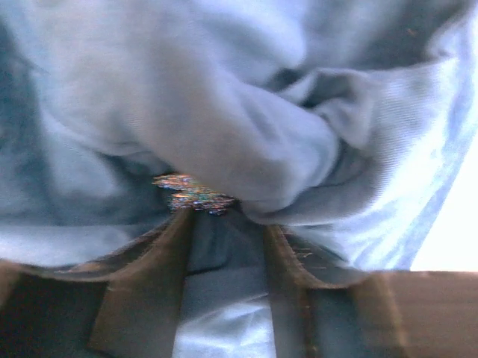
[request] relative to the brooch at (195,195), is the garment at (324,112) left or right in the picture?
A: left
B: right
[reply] B
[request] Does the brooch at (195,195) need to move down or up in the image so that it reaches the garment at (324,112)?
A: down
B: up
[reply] B
